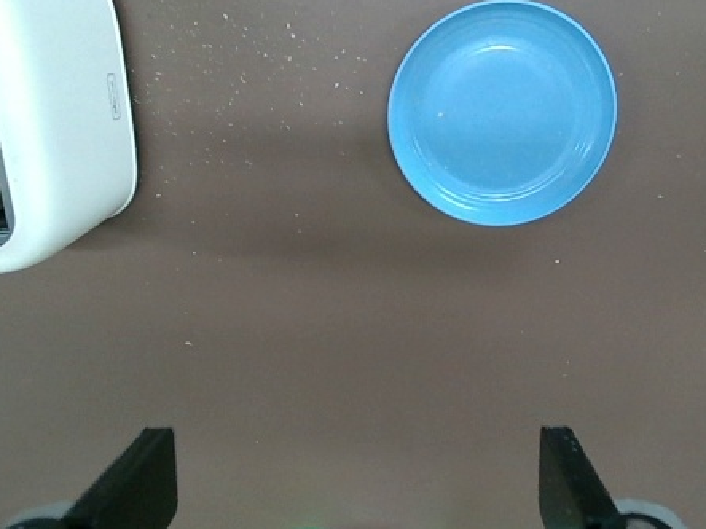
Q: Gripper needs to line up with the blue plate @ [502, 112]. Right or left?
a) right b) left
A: a)
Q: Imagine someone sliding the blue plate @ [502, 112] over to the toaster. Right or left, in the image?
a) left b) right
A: a)
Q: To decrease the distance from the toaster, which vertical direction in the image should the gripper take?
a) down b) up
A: b)
